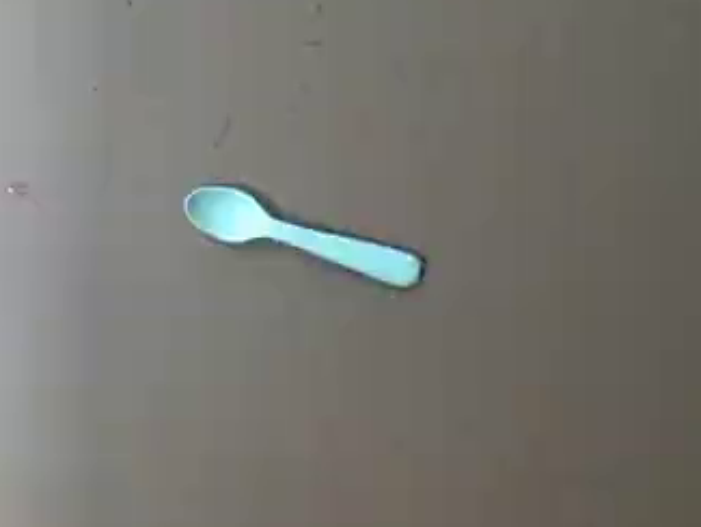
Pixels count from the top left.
how far away is pixel (512,376) from the camera in this shot
In cm, please. Number only.
Answer: 57.5
Depth to pixel (671,102), please. In cm, please. Number only.
Answer: 56.4
How far does pixel (356,372) lie from the point of view of this shot, in cm? Number only.
Answer: 56.2
Pixel (671,102) to pixel (641,143), how far, in cm? Number only.
Answer: 3.1
How far off is pixel (85,48) from whoever took this picture, in cm? Number only.
Answer: 51.5
From this vantage point, how far off is pixel (514,277), in cm? Number only.
Answer: 56.7
Compute the norm of the vector from pixel (356,372) to pixel (514,277). In cm, please. Number only.
Answer: 12.0
